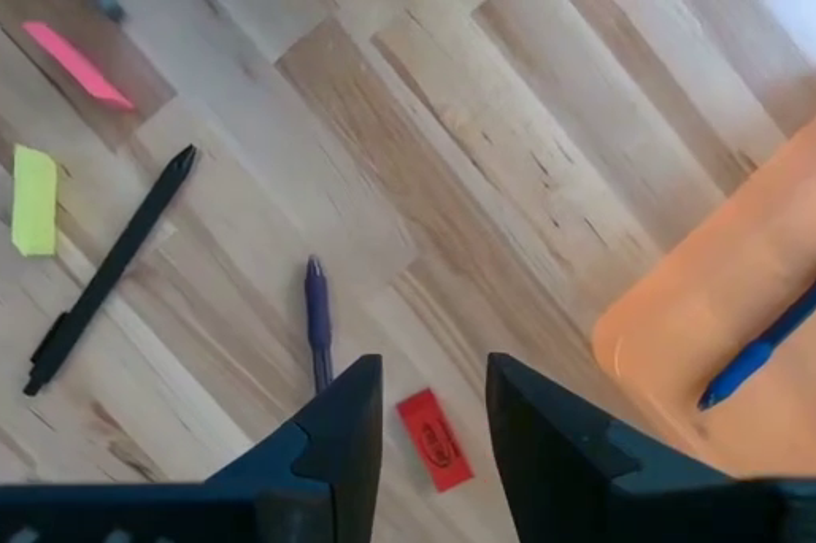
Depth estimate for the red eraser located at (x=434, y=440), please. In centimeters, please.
26 cm
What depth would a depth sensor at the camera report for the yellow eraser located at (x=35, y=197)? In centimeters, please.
24 cm
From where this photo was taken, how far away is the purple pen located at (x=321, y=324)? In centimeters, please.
25 cm
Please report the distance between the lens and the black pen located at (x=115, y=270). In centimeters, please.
25 cm
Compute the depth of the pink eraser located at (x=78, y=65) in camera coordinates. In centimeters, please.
23 cm
